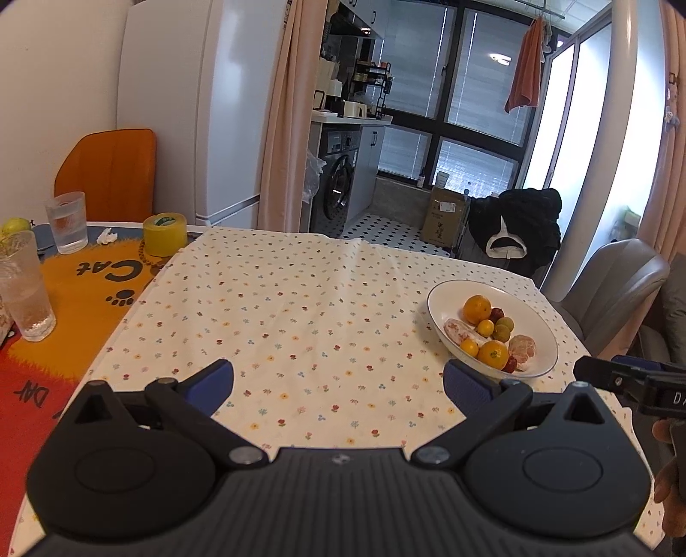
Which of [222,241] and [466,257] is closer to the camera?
[222,241]

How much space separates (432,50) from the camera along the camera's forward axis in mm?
2163

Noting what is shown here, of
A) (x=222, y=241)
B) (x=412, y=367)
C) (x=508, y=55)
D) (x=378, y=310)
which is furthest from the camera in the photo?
(x=508, y=55)

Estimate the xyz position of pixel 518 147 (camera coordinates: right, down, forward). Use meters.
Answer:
(1.527, -1.191, 2.241)

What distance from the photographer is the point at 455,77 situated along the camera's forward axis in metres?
2.188

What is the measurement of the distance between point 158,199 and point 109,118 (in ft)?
1.454

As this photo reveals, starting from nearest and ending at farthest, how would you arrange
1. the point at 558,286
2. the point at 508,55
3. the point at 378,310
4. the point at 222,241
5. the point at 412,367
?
1. the point at 412,367
2. the point at 378,310
3. the point at 222,241
4. the point at 558,286
5. the point at 508,55

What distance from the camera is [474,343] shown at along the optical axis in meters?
0.360

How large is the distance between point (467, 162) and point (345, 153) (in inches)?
51.34

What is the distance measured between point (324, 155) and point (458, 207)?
1.297 m

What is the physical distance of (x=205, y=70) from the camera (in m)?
0.723

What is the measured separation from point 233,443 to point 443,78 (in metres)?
3.008

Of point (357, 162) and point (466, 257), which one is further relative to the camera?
point (357, 162)

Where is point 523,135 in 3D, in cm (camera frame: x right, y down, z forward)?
(156.7, -129.4, 217.8)

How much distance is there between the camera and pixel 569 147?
1.368 metres

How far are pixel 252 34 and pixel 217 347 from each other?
102.5cm

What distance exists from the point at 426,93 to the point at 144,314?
2861 mm

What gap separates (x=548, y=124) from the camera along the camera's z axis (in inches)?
68.67

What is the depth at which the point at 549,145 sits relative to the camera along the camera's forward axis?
5.621ft

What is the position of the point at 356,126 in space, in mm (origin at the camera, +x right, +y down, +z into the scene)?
(104, -1040, 1894)

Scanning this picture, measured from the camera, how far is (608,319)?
2.551ft

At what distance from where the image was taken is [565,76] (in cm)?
137.5

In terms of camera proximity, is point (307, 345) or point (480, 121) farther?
point (480, 121)
